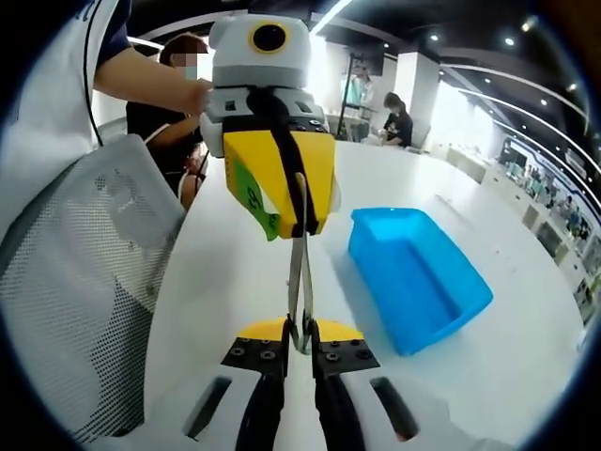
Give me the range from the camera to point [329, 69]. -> 306.0 cm
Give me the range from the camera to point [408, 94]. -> 285.6 cm
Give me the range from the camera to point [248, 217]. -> 28.6 cm
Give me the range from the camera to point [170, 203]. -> 25.7 cm
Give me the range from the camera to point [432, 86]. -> 264.9 cm
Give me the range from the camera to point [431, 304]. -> 18.3 cm
